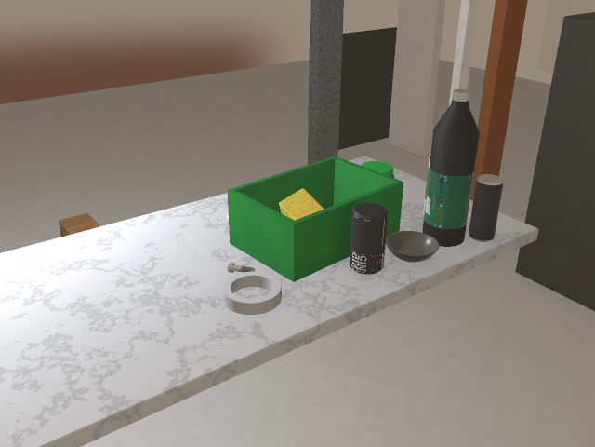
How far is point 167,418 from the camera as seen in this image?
1849mm

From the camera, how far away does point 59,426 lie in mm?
811

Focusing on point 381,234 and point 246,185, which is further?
point 246,185

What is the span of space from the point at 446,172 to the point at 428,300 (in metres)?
1.321

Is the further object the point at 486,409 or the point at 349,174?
the point at 486,409

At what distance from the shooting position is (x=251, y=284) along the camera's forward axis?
112.0 centimetres

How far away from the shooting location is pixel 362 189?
4.420ft

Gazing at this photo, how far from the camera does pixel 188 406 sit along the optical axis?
6.220 ft

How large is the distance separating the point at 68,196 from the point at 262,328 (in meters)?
2.604

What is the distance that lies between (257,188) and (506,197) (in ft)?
7.927

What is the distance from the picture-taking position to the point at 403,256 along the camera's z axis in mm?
1179

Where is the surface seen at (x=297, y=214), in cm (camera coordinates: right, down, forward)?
(-0.1, -1.7, 118.9)

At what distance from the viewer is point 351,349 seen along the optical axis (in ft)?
7.063

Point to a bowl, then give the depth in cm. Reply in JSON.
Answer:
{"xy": [412, 245], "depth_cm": 125.5}

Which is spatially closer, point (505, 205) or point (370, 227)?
point (370, 227)

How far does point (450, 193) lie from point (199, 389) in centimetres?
62.1

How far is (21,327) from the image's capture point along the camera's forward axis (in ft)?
3.299

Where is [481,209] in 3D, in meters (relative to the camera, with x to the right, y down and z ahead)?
(0.374, -0.027, 1.254)
